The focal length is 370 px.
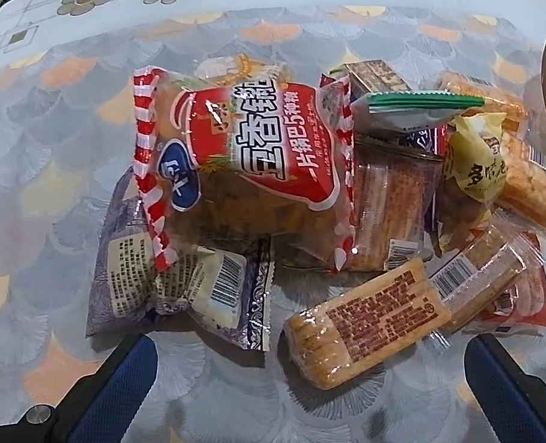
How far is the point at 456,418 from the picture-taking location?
0.177 m

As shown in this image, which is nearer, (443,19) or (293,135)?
(293,135)

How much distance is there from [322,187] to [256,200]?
0.031 metres

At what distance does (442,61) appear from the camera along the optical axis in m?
0.316

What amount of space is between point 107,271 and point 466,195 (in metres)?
0.206

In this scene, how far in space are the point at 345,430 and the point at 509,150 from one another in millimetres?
218

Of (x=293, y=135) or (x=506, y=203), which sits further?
(x=506, y=203)

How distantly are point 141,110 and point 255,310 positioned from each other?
0.367ft

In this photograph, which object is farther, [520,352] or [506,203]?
[506,203]

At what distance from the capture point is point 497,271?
0.184 meters

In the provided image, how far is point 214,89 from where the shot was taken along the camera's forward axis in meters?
0.154

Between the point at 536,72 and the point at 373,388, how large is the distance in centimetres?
40.7

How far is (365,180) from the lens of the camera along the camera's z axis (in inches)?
7.77

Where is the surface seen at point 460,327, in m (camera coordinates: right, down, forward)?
(0.109, 0.062, 0.191)

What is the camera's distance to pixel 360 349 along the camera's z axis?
0.488ft

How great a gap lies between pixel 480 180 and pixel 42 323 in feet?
0.909

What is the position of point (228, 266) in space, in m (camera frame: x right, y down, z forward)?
(-0.021, 0.022, 0.176)

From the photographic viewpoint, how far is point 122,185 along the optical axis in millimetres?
192

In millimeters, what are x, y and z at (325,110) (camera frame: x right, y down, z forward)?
(23, -52, 165)

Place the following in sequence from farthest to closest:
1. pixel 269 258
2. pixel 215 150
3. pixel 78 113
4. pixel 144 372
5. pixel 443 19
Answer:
pixel 443 19 > pixel 78 113 > pixel 269 258 > pixel 215 150 > pixel 144 372

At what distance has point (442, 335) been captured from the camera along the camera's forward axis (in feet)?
0.659

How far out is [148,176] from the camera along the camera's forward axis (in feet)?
0.507

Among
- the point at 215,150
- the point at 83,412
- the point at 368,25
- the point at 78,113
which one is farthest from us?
the point at 368,25
